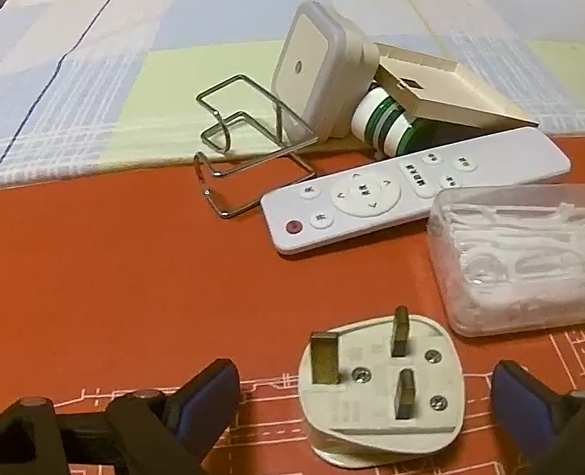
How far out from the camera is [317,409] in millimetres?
145

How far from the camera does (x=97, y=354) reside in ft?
0.613

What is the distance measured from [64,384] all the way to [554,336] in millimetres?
186

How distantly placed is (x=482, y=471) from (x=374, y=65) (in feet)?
0.610

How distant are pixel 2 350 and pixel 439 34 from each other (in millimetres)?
357

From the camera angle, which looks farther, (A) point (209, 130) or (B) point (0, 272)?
(A) point (209, 130)

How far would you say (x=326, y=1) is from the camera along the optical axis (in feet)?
1.385

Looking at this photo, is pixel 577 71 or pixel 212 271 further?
pixel 577 71

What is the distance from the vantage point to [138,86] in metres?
0.327

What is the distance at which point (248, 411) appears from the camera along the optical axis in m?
0.168

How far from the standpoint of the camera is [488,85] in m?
0.294

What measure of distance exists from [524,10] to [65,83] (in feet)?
1.294

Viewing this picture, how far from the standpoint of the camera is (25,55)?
38.5 cm

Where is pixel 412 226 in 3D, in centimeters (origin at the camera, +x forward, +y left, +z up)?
(22.6, -5.2, 0.5)

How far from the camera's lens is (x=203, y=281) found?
210 mm

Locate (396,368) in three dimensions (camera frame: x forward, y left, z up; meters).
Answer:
(0.151, -0.030, -0.039)

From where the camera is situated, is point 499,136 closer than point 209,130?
Yes

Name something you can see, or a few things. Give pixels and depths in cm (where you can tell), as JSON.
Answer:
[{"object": "long white remote", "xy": [416, 190], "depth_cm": 22.1}, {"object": "white square adapter", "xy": [318, 68], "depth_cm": 24.0}, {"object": "bent wire holder", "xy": [247, 147]}, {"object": "white plug", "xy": [380, 391], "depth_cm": 14.7}, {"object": "green-and-white bottle", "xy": [387, 127], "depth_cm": 24.5}, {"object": "pale checked cloth", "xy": [101, 65], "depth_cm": 35.7}]
